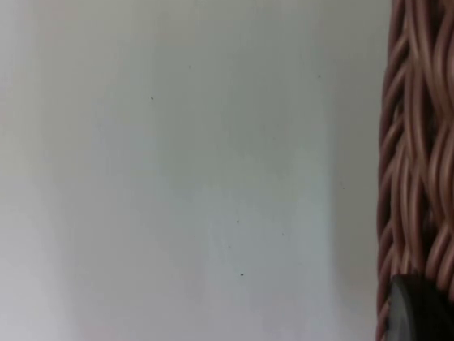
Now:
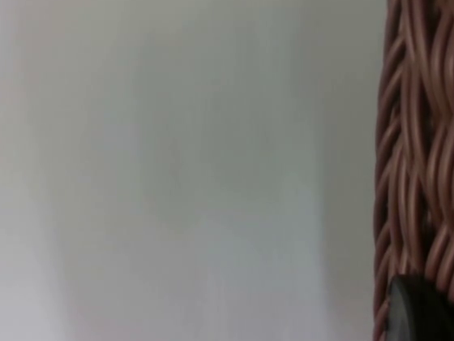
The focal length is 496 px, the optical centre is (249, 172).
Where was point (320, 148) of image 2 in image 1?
[343, 40]
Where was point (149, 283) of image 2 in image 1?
[172, 171]
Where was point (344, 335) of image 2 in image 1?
[367, 232]
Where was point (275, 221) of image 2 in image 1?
[297, 114]
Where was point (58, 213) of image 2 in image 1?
[80, 95]
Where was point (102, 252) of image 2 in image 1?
[125, 138]
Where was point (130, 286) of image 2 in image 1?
[154, 172]
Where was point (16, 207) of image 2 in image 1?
[38, 88]
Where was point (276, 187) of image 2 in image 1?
[297, 80]
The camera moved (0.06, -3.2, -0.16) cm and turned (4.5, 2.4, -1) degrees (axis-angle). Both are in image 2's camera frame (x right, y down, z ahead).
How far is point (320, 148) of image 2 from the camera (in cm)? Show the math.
Same point in image 1: (343, 40)
Lens distortion: small
Without the rotation = (343, 40) rotated by (-4.5, -2.4, 1) degrees = (322, 83)
Parallax in y = 83 − 148 = -65 px
Pixels from centre = 83 − 172 = -89 px
Depth = (focal length × move down − pixels from centre × move ahead) / parallax = (496 × (-3.2) − (-89) × (-0.16)) / (-65) = (-1587.2 − 14.24) / (-65) = -1601.44 / (-65) = 24.6 cm
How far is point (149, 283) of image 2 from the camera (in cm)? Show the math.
Same point in image 1: (172, 171)
Lens distortion: small
Without the rotation = (172, 171) rotated by (-4.5, -2.4, 1) degrees = (150, 209)
Parallax in y = 209 − 283 = -74 px
Pixels from centre = 209 − 172 = 37 px
Depth = (focal length × move down − pixels from centre × move ahead) / parallax = (496 × (-3.2) − 37 × (-0.16)) / (-74) = (-1587.2 − (-5.92)) / (-74) = -1581.28 / (-74) = 21.4 cm
